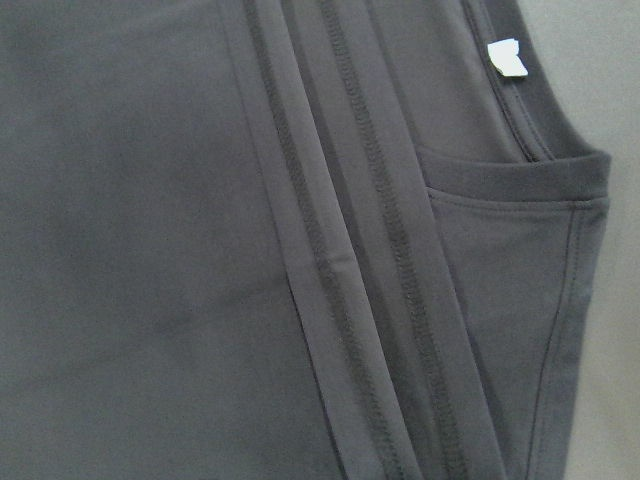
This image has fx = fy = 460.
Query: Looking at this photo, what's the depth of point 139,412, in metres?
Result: 0.215 metres.
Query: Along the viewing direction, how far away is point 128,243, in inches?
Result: 8.9 inches.
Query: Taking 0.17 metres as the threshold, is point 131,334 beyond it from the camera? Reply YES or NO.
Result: YES.
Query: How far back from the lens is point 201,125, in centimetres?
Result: 22.7 centimetres.
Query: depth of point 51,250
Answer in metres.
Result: 0.231 metres.
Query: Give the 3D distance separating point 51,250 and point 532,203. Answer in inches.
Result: 9.0 inches.
